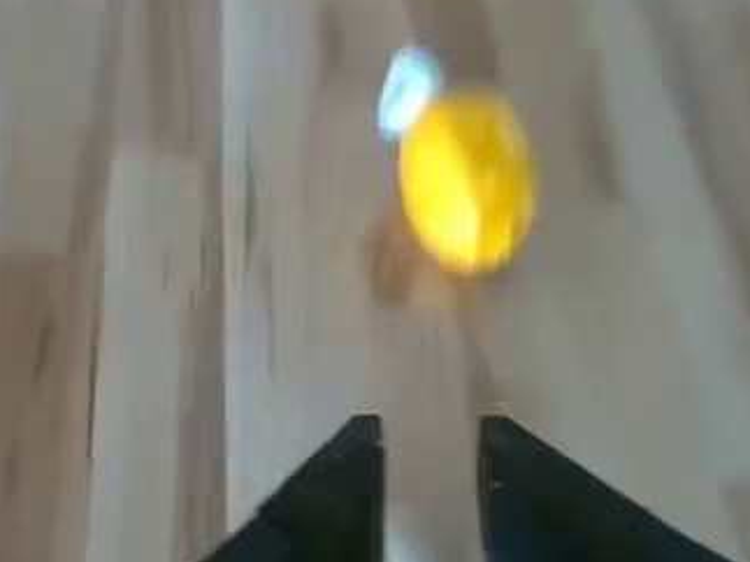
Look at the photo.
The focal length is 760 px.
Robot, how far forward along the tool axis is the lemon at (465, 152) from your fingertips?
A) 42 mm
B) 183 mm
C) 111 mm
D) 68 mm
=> B
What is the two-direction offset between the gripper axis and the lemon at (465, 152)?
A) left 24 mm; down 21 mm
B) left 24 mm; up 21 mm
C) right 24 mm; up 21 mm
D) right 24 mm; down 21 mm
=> C
